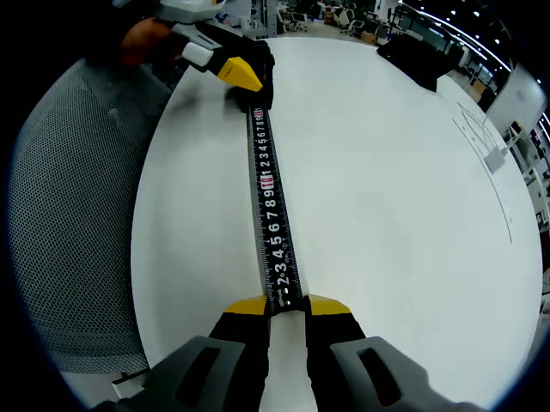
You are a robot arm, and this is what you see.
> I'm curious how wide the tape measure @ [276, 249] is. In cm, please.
approx. 2.4 cm
